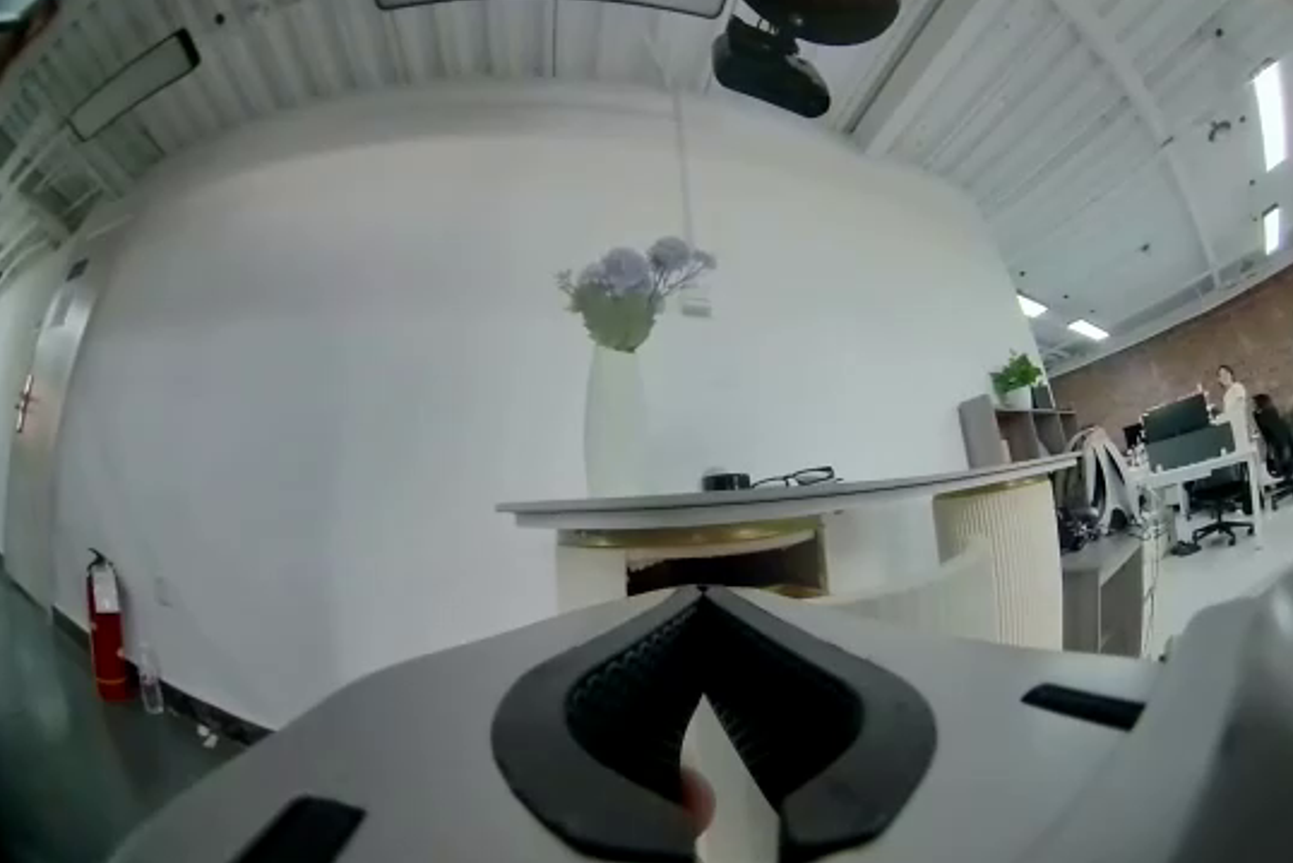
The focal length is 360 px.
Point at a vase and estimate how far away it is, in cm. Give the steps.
Position in the image: (614, 402)
Edge pixels: (585, 420), (645, 420)
Size in pixels = 645 − 585 = 60 px
Actual size ≈ 7.0 cm
Distance = focal length × actual size / size in pixels = 360 × 7.0 / 60 = 42.0 cm
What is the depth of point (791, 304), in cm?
118.5
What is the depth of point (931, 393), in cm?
124.6
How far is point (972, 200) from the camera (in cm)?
184.5
